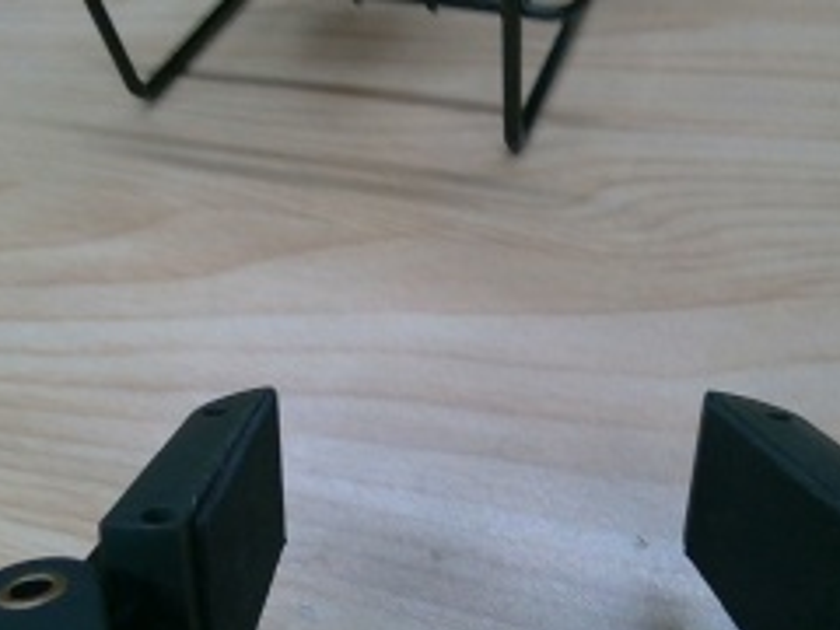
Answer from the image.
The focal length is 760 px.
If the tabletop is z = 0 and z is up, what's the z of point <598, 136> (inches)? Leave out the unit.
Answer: 0.0
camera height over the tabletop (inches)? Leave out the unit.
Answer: 4.6
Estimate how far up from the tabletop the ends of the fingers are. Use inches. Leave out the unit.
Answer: 0.8
